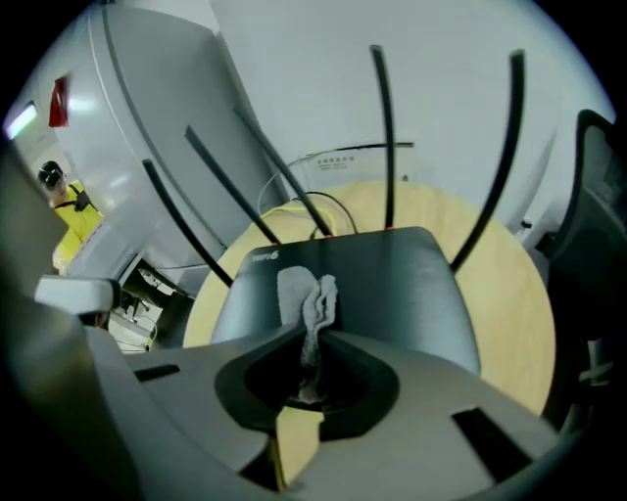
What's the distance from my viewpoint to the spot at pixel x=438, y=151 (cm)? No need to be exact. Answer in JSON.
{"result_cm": 27}

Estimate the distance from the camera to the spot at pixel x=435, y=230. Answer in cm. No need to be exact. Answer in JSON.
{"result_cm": 20}

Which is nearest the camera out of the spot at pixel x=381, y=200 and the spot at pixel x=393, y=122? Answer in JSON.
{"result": "spot at pixel x=393, y=122"}

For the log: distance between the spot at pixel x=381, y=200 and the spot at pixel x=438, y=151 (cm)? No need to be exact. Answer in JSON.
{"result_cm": 23}

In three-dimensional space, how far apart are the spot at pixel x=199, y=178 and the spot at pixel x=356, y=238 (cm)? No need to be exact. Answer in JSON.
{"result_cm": 41}

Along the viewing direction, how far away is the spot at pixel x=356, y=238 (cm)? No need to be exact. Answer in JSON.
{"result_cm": 17}

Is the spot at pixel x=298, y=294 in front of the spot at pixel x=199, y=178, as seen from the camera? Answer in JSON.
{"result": true}

